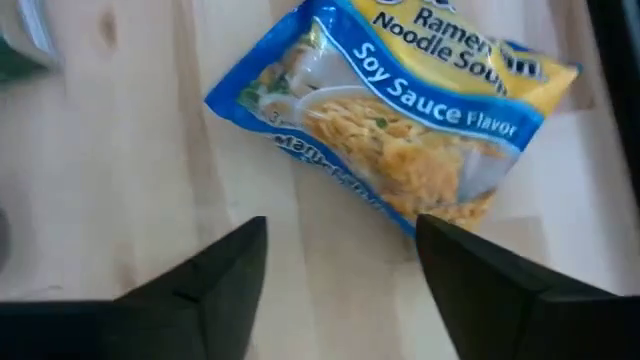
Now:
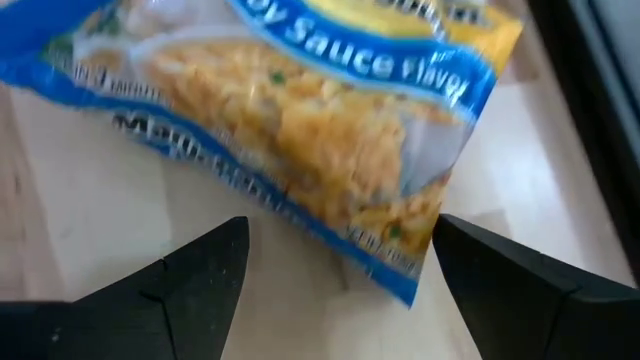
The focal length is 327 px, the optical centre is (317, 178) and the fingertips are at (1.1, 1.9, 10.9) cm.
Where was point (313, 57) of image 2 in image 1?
[405, 108]
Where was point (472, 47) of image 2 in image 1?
[524, 99]
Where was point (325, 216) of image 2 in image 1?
[403, 211]
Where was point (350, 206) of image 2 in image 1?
[420, 206]
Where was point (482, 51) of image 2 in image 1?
[533, 101]
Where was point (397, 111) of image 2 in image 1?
[459, 147]
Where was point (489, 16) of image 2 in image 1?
[545, 68]
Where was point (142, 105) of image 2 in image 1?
[293, 133]
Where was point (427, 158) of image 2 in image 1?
[478, 179]
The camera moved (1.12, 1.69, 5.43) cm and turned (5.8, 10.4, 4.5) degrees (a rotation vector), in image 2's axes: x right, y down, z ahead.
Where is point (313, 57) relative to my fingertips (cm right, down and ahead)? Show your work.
In image 1: (405, 108)
Lens distortion: small
Corrected for the turn = (405, 108) rotated by (-5.8, -10.4, -4.5) degrees = (339, 140)
Disparity in y = 140 − 57 = 83 px
Pixels from centre = 140 − 178 = -38 px
Depth = (focal length × move down − pixels from centre × move ahead) / disparity = (327 × 1.69 − (-38) × 5.43) / 83 = (552.63 − (-206.34)) / 83 = 758.97 / 83 = 9.1 cm
Right of the camera = (x − centre x) × depth / focal length = (313 − 317) × 9.1 / 327 = -0.1 cm
Down from the camera = (y − centre y) × depth / focal length = (57 − 178) × 9.1 / 327 = -3.4 cm
From the fingertips = (right, down, depth) − fingertips = (-0.1, -3.4, 9.1) − (1.1, 1.9, 10.9) = (-1.2, -5.3, -1.8) cm
Between the fingers? no
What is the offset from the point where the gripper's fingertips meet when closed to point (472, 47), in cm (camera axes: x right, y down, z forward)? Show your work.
In image 1: (524, 99)
Lens distortion: small
Corrected for the turn = (524, 99) rotated by (-5.8, -10.4, -4.5) degrees = (441, 127)
Disparity in y = 127 − 47 = 80 px
Pixels from centre = 127 − 178 = -51 px
Depth = (focal length × move down − pixels from centre × move ahead) / disparity = (327 × 1.69 − (-51) × 5.43) / 80 = (552.63 − (-276.93)) / 80 = 829.56 / 80 = 10.4 cm
Right of the camera = (x − centre x) × depth / focal length = (472 − 317) × 10.4 / 327 = 4.9 cm
Down from the camera = (y − centre y) × depth / focal length = (47 − 178) × 10.4 / 327 = -4.2 cm
From the fingertips = (right, down, depth) − fingertips = (4.9, -4.2, 10.4) − (1.1, 1.9, 10.9) = (3.8, -6.1, -0.5) cm
Between the fingers? no
